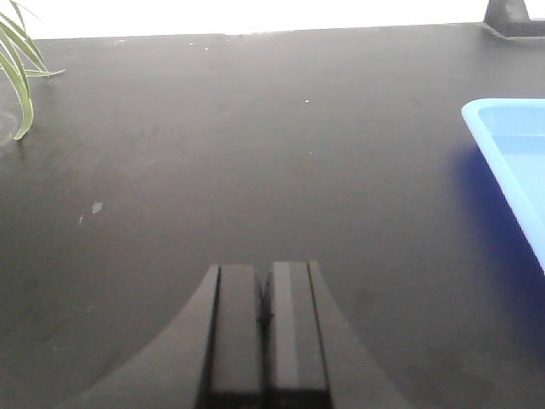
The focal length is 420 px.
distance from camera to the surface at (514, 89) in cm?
50.5 centimeters, roughly.
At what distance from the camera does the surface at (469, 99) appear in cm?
It's 49.1 centimeters away.
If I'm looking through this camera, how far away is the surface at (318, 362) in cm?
About 7.7 centimeters.
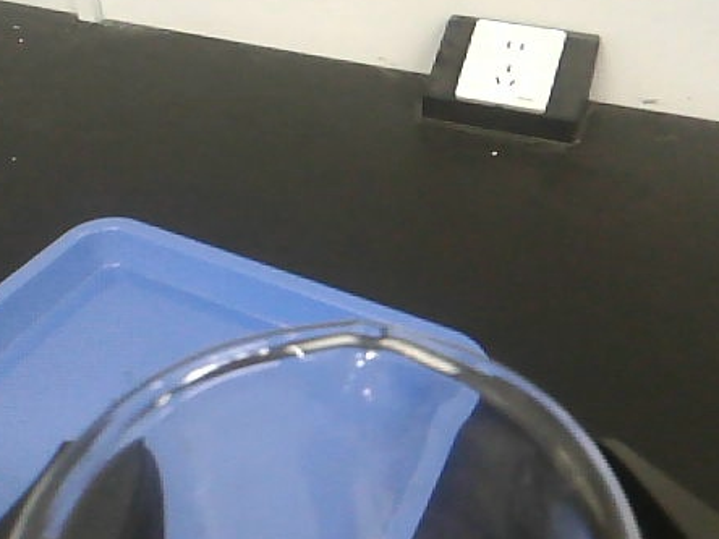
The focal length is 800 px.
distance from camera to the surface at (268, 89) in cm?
82.2 centimeters, roughly.
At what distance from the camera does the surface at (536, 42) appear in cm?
It's 76.8 centimeters away.
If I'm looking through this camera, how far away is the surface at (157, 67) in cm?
About 85.9 centimeters.
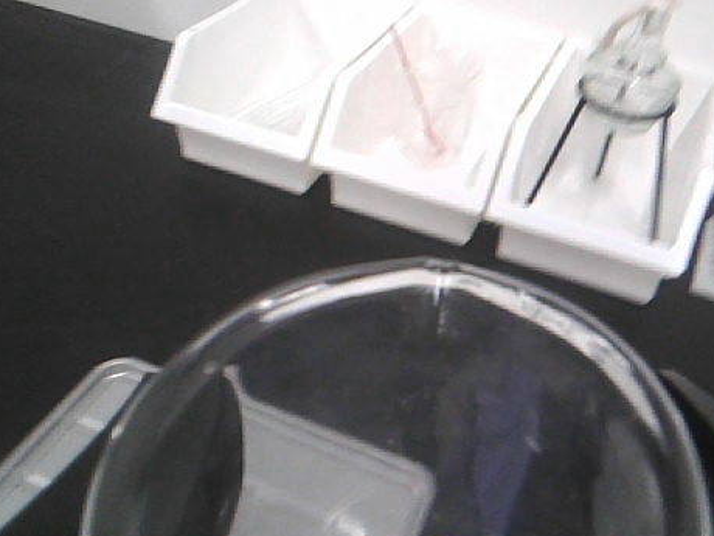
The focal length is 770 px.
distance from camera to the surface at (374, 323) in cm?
11.4 centimeters, roughly.
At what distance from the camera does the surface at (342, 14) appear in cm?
It's 79.5 centimeters away.
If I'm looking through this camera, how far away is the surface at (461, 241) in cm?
About 65.3 centimeters.
